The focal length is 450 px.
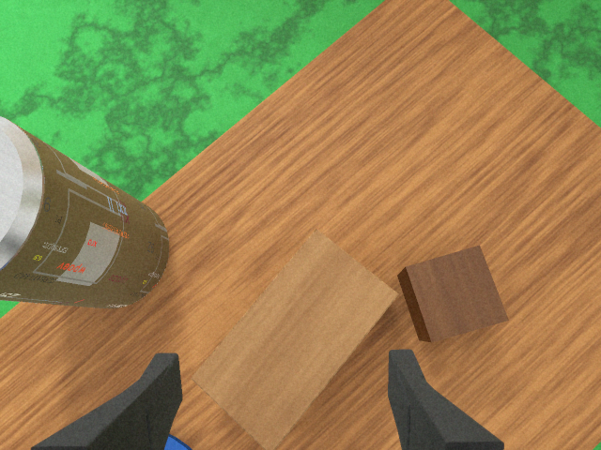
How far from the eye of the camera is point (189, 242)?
0.267 meters

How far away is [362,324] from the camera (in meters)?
0.205

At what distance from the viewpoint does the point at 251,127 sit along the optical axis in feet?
0.918

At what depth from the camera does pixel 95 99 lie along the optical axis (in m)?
0.297

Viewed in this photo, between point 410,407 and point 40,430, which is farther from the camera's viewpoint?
point 40,430

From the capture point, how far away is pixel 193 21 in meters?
0.304

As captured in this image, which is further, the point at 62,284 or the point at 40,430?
the point at 40,430

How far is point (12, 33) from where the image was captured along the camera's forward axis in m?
0.316

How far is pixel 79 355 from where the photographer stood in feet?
0.847

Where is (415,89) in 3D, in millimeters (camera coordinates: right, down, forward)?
(70, -83, 275)

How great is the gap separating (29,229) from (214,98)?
166mm

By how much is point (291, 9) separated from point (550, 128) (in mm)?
178

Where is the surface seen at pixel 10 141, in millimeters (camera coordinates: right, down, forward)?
(-99, -29, 153)

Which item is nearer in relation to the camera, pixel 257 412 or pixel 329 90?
pixel 257 412

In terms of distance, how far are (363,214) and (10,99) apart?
9.81 inches

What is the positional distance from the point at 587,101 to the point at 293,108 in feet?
0.571

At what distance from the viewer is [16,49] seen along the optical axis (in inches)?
12.31
